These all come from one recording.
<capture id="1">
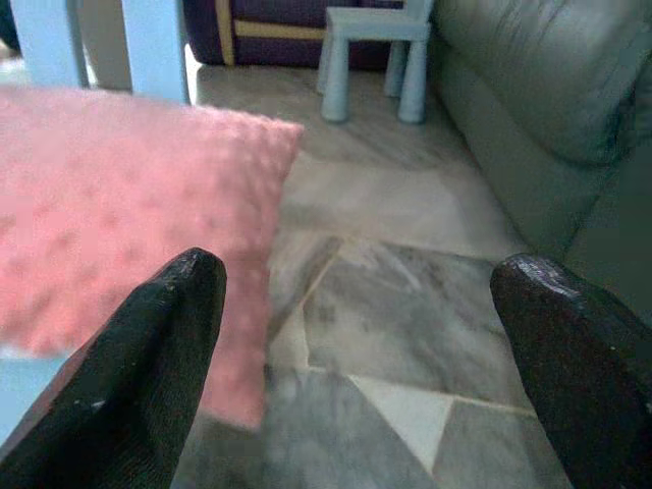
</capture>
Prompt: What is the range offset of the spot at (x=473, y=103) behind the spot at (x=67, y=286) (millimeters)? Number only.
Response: 723

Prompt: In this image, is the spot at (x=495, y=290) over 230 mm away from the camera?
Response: no

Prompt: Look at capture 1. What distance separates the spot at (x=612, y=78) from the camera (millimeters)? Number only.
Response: 473

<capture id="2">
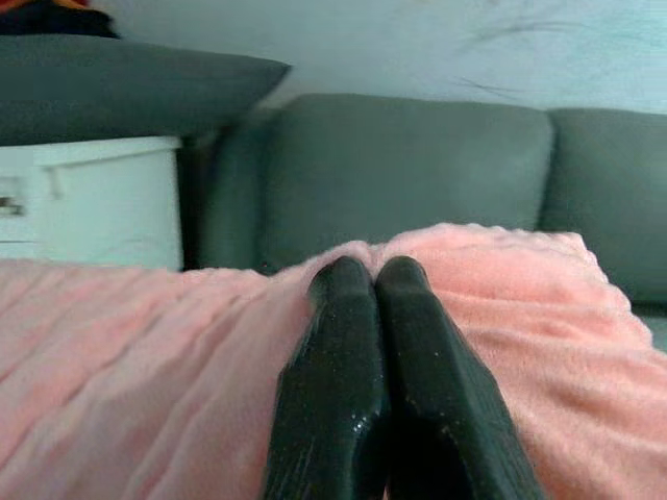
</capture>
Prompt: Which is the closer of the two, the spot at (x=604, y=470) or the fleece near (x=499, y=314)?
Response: spot at (x=604, y=470)

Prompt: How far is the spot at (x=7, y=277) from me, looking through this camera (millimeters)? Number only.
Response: 237

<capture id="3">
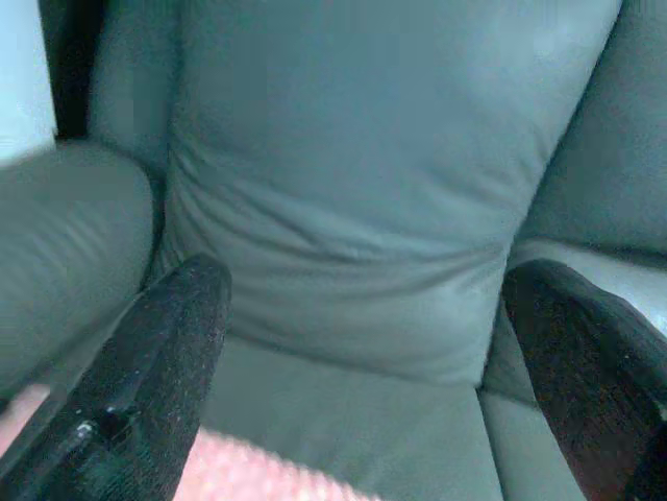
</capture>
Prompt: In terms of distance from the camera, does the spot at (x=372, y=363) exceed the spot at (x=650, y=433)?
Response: yes

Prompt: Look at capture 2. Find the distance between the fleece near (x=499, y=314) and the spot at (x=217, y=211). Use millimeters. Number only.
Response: 834

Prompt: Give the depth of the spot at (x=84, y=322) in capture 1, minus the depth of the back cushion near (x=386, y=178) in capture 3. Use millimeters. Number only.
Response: -315

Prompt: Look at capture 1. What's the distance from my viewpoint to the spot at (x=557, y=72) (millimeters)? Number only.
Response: 576

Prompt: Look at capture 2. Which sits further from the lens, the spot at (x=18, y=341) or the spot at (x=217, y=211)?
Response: spot at (x=217, y=211)

